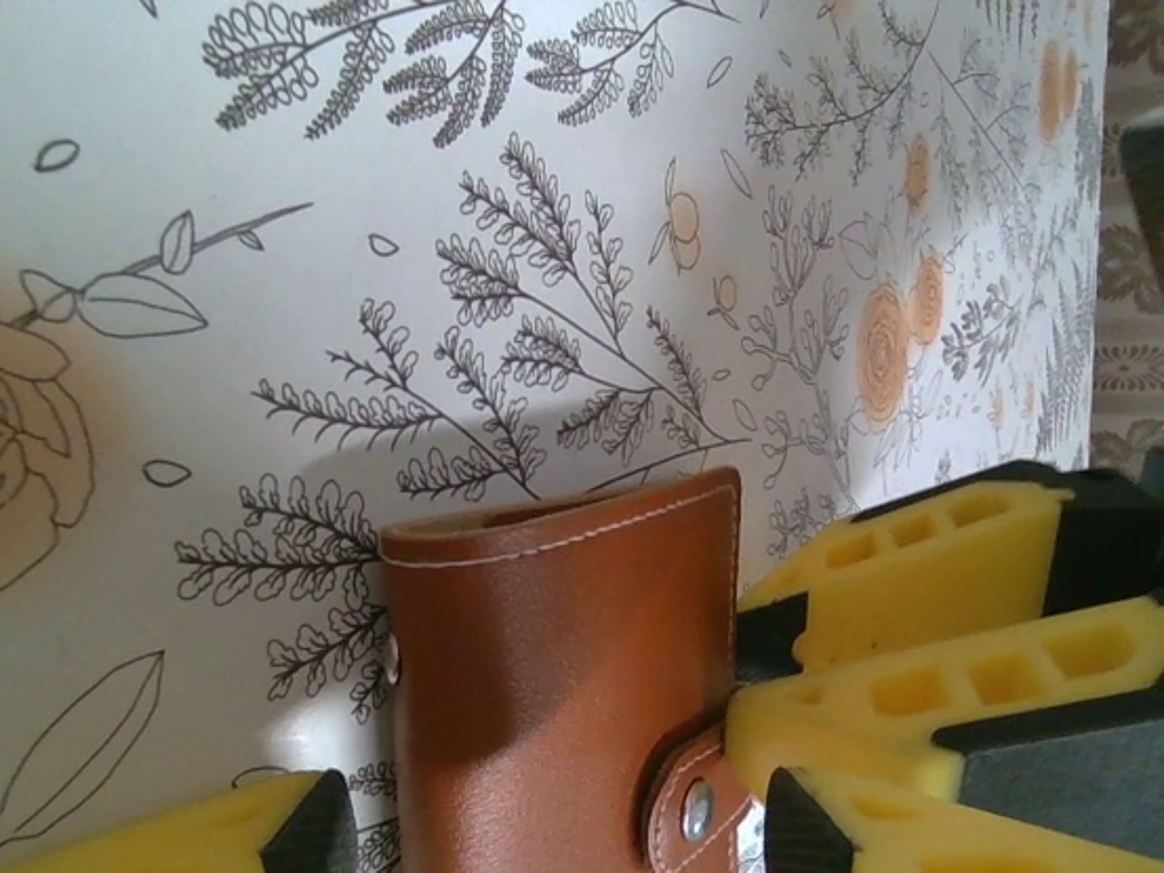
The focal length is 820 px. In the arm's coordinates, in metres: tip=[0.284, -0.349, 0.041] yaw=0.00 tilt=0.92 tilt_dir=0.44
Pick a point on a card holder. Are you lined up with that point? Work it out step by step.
Card holder: pixel (573, 800)
Where the gripper would land if it went straight down: (498, 783)
Error right in the image ≈ 0.013 m
Error up in the image ≈ -0.006 m
Image right, in the arm's axes = (cos(yaw), sin(yaw)) = (cos(0.00), sin(0.00)) = (1.000, 0.000)
Image up, in the arm's axes = (-sin(yaw), cos(yaw)) = (0.000, 1.000)
Move = error right × image right + error up × image up = 0.013 × (1.000, 0.000) + (-0.006) × (0.000, 1.000) = (0.013, -0.006) m
New position = tip + move = (0.284, -0.349) + (0.013, -0.006) = (0.297, -0.355) m
Distance to move = √(0.013² + (-0.006)²) = 0.014 m
Lined up (within 0.02 m)? 0.014 < 0.02, so yes
